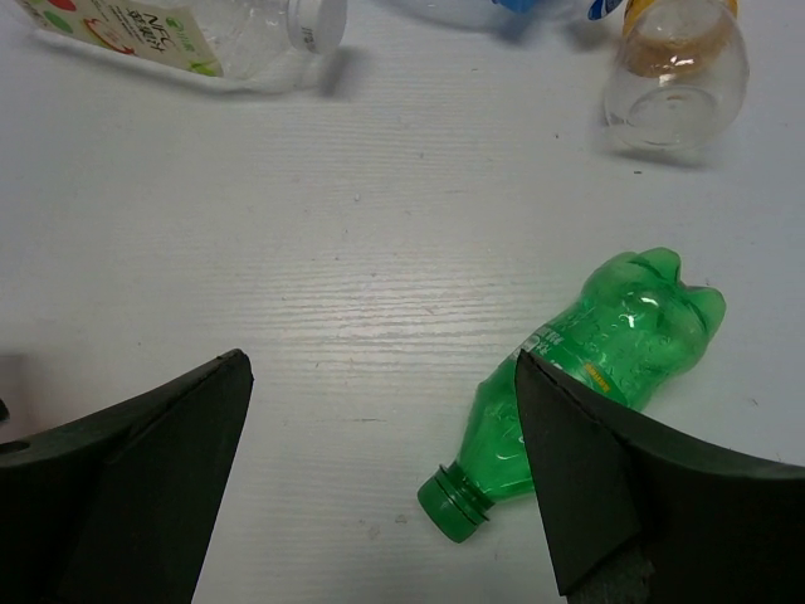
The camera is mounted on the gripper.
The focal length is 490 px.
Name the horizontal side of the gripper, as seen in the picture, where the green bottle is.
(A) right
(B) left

A

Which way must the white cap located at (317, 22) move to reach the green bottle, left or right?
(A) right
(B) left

A

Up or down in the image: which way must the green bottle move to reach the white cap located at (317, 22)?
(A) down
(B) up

B

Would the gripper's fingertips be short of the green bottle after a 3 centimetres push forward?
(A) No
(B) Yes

B

